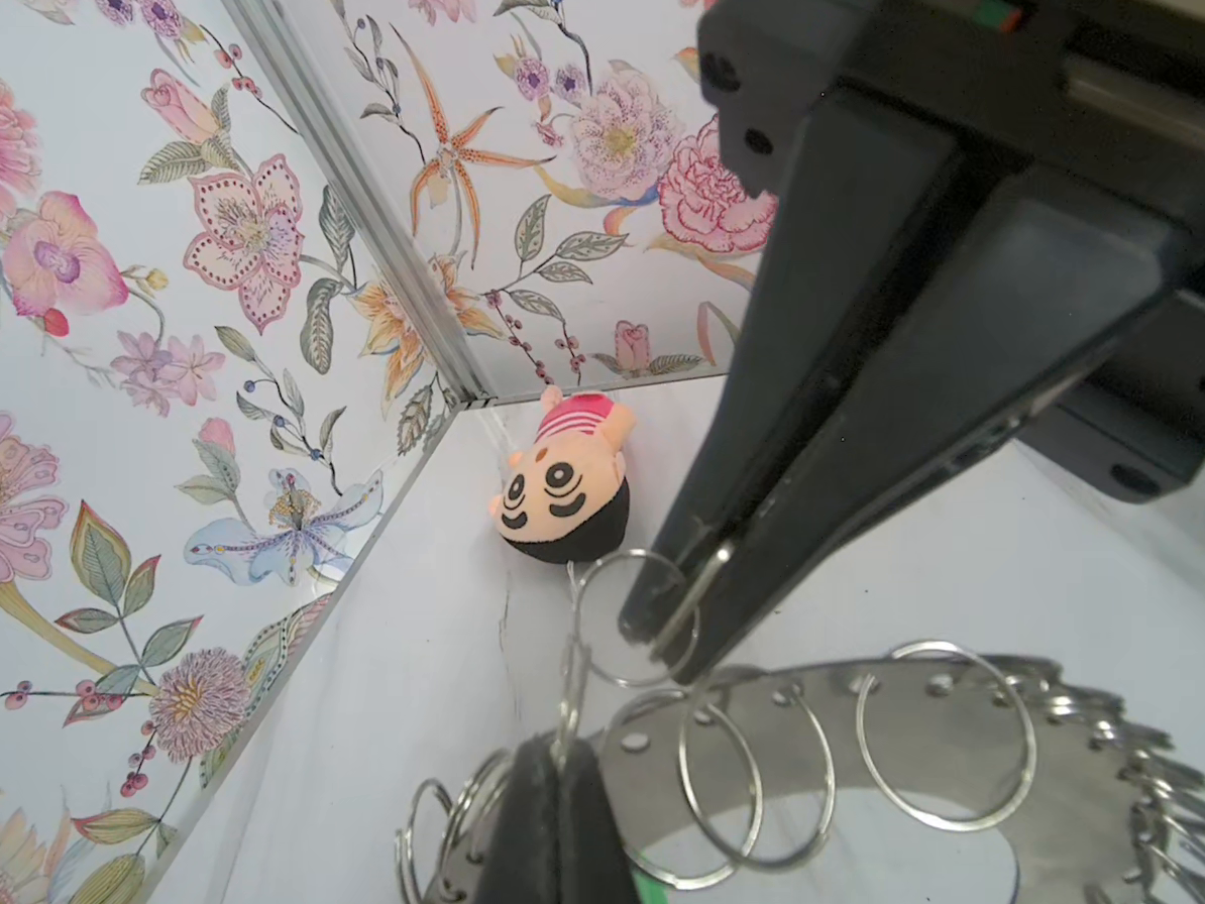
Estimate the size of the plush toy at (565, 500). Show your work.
Physical size ≈ 15.2 cm
Opposite edges: (540, 559), (609, 397)
Apparent size = √((609 - 540)² + (559 - 397)²) = 176 px
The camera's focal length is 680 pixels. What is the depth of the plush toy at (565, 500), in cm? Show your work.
Distance = focal length × physical size / apparent size = 680 × 15.2 / 176 = 58.7 cm
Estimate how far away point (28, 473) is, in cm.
54.1
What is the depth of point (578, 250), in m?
0.769
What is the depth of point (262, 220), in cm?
73.1
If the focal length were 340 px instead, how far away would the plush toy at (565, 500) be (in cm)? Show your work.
Distance = focal length × physical size / apparent size = 340 × 15.2 / 176 = 29.4 cm
